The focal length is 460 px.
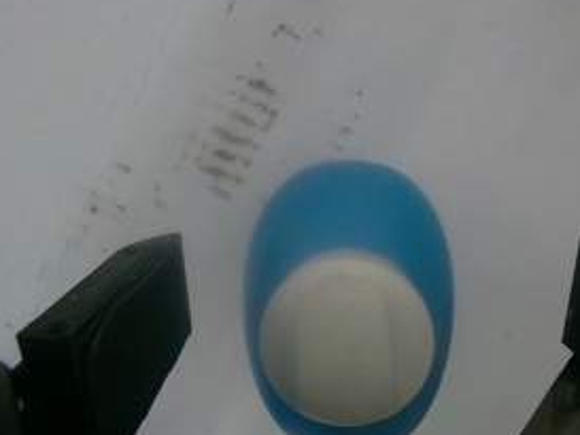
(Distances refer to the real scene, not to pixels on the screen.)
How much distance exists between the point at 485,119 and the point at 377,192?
0.246ft

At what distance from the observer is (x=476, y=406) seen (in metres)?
0.269

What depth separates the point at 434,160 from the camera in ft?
0.854

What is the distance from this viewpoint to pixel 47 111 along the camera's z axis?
0.287 metres

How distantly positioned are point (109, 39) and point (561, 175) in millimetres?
273

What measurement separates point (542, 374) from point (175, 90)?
27.6 cm

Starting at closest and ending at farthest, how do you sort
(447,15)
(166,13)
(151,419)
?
1. (447,15)
2. (166,13)
3. (151,419)

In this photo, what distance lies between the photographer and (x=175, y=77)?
0.275m

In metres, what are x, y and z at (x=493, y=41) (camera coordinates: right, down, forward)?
(0.114, -0.099, 0.250)

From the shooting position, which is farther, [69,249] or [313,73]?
[69,249]

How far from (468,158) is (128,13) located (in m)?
0.213

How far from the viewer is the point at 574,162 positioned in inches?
9.85

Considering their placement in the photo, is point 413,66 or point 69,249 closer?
point 413,66

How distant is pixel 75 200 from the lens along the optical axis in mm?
289

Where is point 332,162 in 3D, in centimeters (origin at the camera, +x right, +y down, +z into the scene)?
(2.5, -3.2, 26.8)

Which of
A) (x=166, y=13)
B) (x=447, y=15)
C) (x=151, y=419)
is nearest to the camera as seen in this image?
(x=447, y=15)

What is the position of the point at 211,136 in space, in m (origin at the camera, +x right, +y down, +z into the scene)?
(-0.045, -0.047, 0.275)

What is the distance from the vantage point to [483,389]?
26.8 centimetres

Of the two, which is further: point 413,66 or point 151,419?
point 151,419

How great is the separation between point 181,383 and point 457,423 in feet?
0.565

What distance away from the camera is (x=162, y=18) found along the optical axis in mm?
273

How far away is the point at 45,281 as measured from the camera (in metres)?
0.296

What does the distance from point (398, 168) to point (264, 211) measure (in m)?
0.082
